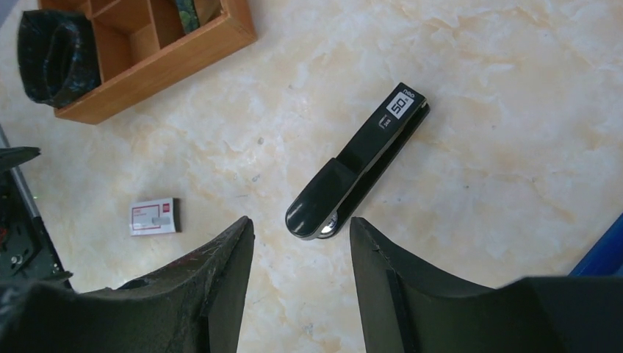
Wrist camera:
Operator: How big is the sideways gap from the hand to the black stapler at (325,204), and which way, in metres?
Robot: Right by 0.014m
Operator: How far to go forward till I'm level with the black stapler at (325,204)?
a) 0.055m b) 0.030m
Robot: a)
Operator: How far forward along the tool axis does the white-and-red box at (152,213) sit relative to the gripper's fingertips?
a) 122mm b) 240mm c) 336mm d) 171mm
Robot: a)
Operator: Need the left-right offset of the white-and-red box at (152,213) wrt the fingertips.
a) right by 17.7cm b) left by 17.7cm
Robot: b)
